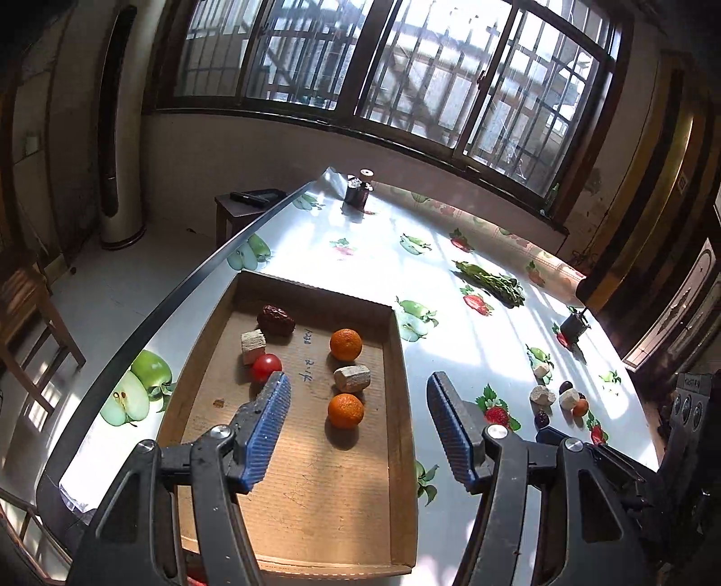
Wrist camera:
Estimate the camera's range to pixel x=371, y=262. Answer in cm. ~49.2 cm
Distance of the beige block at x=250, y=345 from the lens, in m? ~0.253 m
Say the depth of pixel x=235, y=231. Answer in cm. ~106.6 cm
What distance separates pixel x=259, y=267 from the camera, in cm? ~38.8 cm
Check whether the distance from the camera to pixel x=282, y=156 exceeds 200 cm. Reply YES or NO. NO
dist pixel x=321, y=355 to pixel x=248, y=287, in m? ~0.126 m
